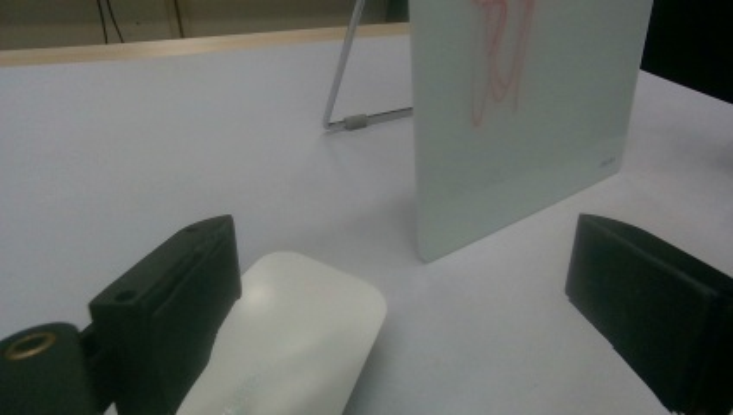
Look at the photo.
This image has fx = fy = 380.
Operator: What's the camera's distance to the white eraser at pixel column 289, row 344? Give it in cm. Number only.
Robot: 13.9
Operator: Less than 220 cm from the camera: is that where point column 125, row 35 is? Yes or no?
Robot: Yes
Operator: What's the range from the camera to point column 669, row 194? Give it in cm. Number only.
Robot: 29.7
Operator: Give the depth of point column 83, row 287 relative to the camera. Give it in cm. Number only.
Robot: 17.4
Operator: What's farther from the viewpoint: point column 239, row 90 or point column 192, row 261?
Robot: point column 239, row 90
